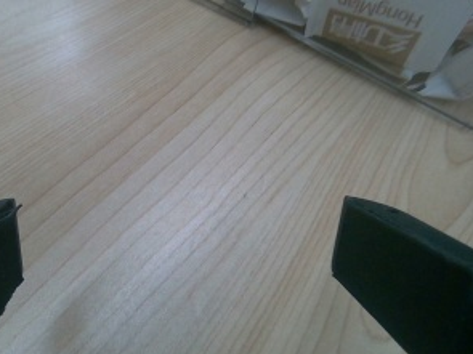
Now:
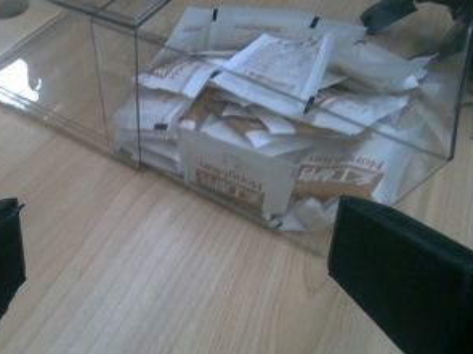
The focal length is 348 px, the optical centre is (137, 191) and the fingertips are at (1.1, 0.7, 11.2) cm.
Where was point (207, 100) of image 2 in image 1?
out of view
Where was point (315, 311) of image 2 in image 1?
[458, 182]
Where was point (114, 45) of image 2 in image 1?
out of view
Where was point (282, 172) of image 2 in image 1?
[458, 2]
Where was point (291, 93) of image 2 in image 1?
out of view
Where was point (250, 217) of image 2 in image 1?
[382, 79]
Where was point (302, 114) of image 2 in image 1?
out of view
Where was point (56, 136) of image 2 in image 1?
out of view
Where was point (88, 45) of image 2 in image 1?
out of view
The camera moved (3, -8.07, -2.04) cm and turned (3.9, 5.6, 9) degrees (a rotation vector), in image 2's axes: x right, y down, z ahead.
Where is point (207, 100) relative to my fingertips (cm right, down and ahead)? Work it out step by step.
Same point in image 1: out of view, so can't triangulate
Depth by eye ≈ 21.5 cm
Right of the camera = (x - centre x) · depth / focal length = (207 - 137) · 21.5 / 348 = 4.3 cm
Down from the camera = (y - centre y) · depth / focal length = (100 - 191) · 21.5 / 348 = -5.6 cm
From the fingertips = (right, down, depth) - fingertips = (4.3, -5.6, 21.5) - (1.1, 0.7, 11.2) = (3.2, -6.3, 10.3) cm
If I closed now, would that point be between the fingertips? no
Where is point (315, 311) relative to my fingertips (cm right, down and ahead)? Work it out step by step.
Same point in image 1: (458, 182)
Lens distortion: small
With the camera's turn undone = (458, 182) rotated by (-3.9, -5.6, -9) degrees = (396, 162)
Parallax in y = 162 - 311 = -149 px
Pixels from centre = 162 - 191 = -29 px
Depth = (focal length · move down - pixels from centre · move ahead) / parallax = (348 · (-8.07) - (-29) · (-2.04)) / (-149) = (-2808.36 - 59.16) / (-149) = -2867.52 / (-149) = 19.2 cm
Right of the camera = (x - centre x) · depth / focal length = (315 - 137) · 19.2 / 348 = 9.8 cm
Down from the camera = (y - centre y) · depth / focal length = (311 - 191) · 19.2 / 348 = 6.6 cm
From the fingertips = (right, down, depth) - fingertips = (9.8, 6.6, 19.2) - (1.1, 0.7, 11.2) = (8.7, 5.9, 8.0) cm
If I closed now, would that point be between the fingertips? no
